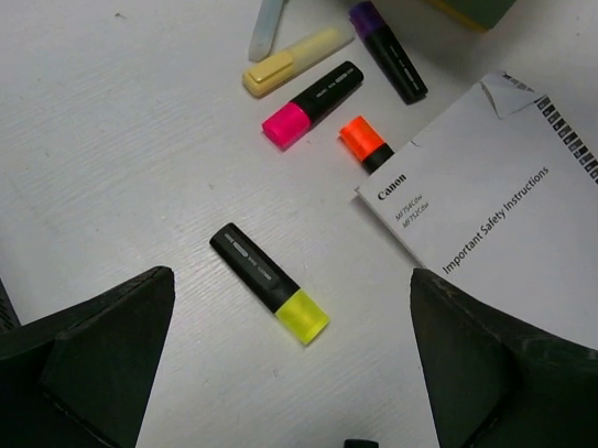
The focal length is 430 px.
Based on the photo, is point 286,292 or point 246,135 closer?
point 286,292

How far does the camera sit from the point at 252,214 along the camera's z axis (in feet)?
1.123

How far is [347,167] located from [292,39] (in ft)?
0.441

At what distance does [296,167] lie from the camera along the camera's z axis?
36.0cm

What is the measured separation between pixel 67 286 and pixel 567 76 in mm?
495

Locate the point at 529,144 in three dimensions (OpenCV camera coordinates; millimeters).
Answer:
(197, -68, 364)

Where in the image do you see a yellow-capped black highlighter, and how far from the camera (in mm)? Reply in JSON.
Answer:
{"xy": [270, 283], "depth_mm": 312}

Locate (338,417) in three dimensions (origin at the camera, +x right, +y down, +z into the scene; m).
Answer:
(0.029, 0.139, 0.306)

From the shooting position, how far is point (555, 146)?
367 millimetres

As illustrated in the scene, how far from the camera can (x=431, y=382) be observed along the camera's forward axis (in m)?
0.123

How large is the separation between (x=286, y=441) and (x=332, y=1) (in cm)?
38.7

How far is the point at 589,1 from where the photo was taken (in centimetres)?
46.9

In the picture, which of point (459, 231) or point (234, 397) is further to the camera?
point (459, 231)

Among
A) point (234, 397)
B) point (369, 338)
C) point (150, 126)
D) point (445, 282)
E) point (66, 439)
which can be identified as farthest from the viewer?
point (150, 126)

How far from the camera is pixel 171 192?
33.8cm

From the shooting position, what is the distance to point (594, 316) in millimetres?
348

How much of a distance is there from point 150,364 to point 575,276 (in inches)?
13.98

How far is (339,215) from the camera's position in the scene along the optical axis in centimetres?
35.3
